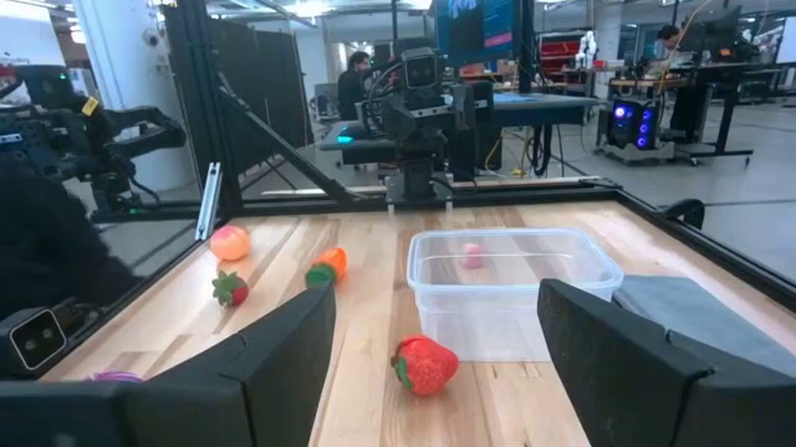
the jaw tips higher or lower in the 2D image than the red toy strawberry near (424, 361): higher
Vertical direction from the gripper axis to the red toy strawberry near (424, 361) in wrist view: down
